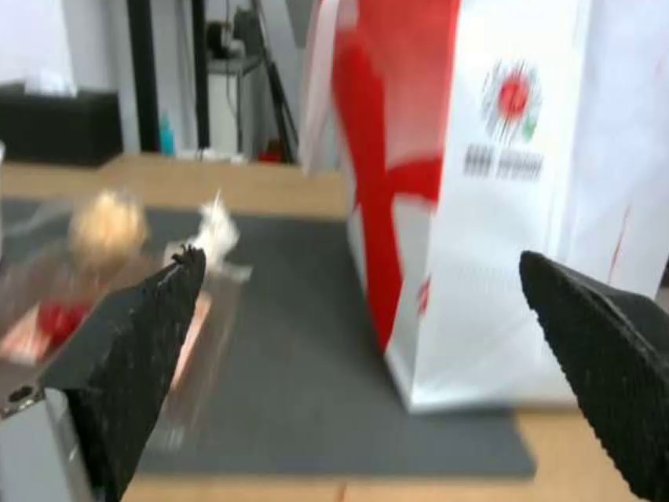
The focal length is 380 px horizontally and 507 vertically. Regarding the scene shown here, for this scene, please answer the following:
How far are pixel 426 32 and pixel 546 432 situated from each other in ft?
0.885

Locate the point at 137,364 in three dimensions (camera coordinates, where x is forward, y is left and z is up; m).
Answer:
(0.084, 0.044, -0.019)

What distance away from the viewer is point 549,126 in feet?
0.895

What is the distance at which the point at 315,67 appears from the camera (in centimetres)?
31.2

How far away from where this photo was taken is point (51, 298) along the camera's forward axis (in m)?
0.392

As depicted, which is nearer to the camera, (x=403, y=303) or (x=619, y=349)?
(x=619, y=349)

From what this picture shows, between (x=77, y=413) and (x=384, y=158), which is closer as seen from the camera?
(x=77, y=413)

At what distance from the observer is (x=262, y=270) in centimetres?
48.3

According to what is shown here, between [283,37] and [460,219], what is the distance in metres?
2.719

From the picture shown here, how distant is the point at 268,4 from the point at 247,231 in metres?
2.445

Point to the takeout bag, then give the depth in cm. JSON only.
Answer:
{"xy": [521, 215], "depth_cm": 28.4}

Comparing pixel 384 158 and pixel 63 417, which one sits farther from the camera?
pixel 384 158

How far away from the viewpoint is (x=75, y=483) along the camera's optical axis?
0.063m

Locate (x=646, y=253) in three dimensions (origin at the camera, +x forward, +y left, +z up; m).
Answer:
(0.298, -0.246, -0.001)

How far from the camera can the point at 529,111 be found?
0.270m

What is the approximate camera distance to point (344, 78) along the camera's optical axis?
32.4 centimetres

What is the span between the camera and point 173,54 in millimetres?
1228

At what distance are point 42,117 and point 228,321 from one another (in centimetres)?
55.9
